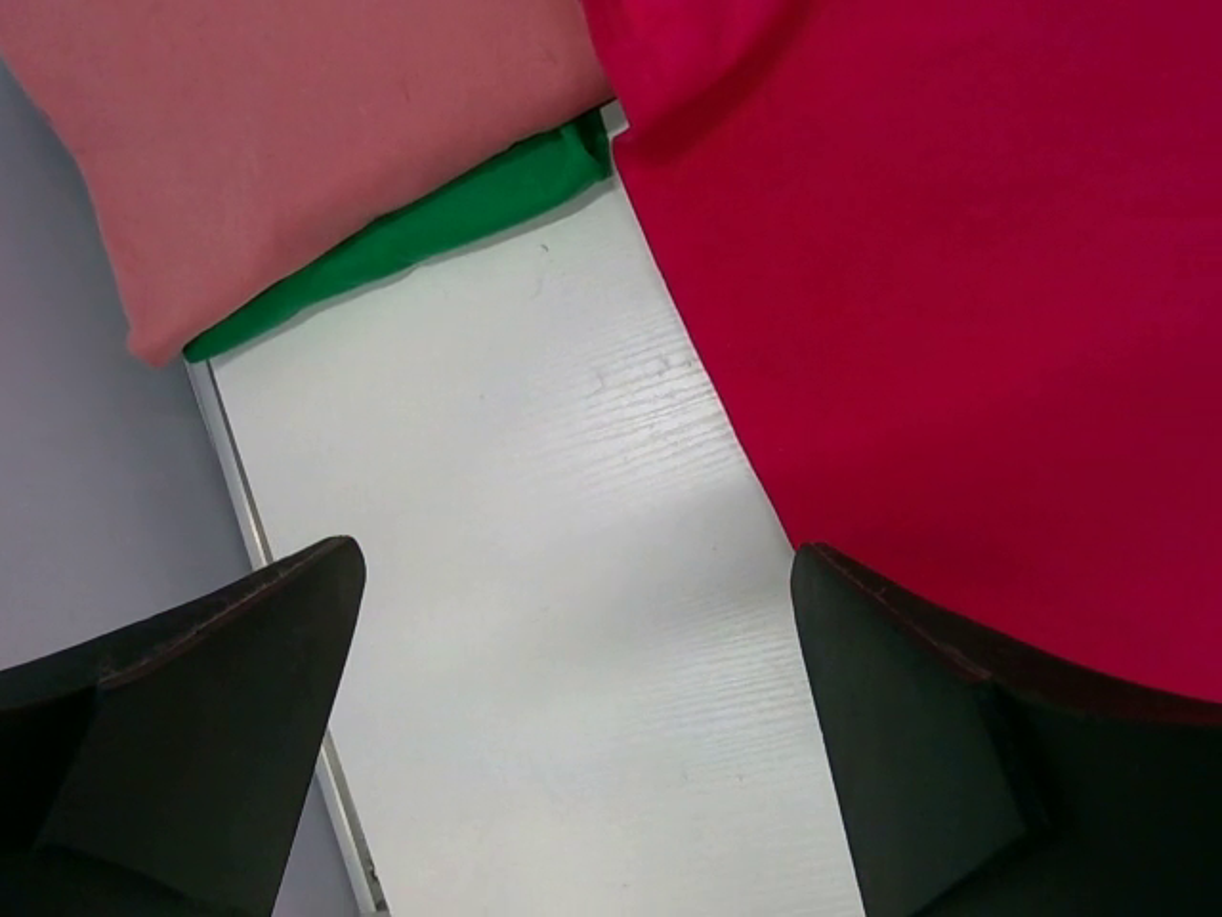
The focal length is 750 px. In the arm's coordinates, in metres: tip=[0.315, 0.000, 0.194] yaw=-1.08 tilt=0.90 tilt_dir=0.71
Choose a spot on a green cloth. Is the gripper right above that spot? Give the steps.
Green cloth: at (545, 170)
Where the gripper would land: (705, 506)
Error right in the picture ≈ -0.062 m
Error up in the picture ≈ 0.140 m
Picture right, in the arm's axes = (cos(yaw), sin(yaw)) = (cos(-1.08), sin(-1.08)) = (0.471, -0.882)
Picture up, in the arm's axes = (-sin(yaw), cos(yaw)) = (0.882, 0.471)
Move = error right × picture right + error up × picture up = -0.062 × (0.471, -0.882) + 0.140 × (0.882, 0.471) = (0.094, 0.121) m
Target = tip + move = (0.315, 0.000) + (0.094, 0.121) = (0.409, 0.121) m
Distance to move = √(0.094² + 0.121²) = 0.153 m
Lined up (within 0.02 m)? 0.153 ≥ 0.02, so no
